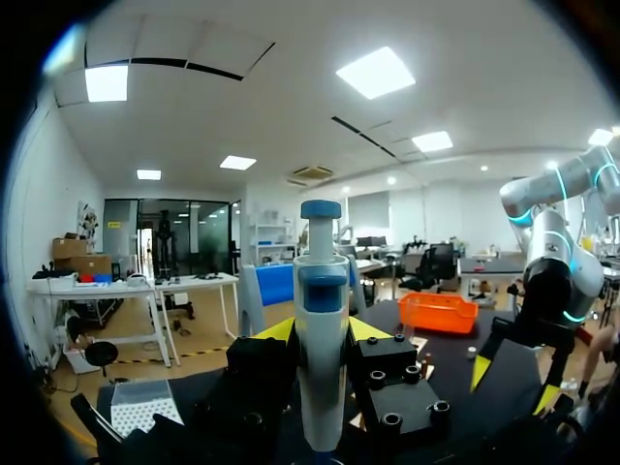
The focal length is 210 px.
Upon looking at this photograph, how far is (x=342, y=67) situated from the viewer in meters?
1.397

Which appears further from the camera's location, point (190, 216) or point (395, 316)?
point (190, 216)

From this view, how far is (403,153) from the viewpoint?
337.6 centimetres

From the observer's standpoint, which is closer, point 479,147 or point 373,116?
point 373,116

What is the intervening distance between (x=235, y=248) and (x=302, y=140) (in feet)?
13.897

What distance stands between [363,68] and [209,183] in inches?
187.27

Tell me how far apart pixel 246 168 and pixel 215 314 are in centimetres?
295.7

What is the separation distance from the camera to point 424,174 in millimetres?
4185

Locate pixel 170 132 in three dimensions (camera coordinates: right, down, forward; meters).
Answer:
(-2.146, -1.578, 2.051)

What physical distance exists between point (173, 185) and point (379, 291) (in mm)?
5677

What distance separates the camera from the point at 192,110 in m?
1.757

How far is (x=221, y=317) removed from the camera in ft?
8.605

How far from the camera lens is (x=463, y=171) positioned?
11.983ft

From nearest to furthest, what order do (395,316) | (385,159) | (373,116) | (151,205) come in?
(395,316), (373,116), (385,159), (151,205)

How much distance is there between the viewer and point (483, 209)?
384.7 cm

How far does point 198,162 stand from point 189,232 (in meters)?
2.492

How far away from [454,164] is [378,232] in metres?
3.190

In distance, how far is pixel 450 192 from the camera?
4460mm

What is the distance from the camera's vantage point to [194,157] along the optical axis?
305.9 centimetres

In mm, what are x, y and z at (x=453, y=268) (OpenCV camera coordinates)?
(2095, 419, 2710)

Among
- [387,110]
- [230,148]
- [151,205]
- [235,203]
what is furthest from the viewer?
[235,203]

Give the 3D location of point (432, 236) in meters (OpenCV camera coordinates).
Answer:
(2.987, -0.137, 4.877)

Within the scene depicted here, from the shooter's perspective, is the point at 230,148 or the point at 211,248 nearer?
the point at 230,148
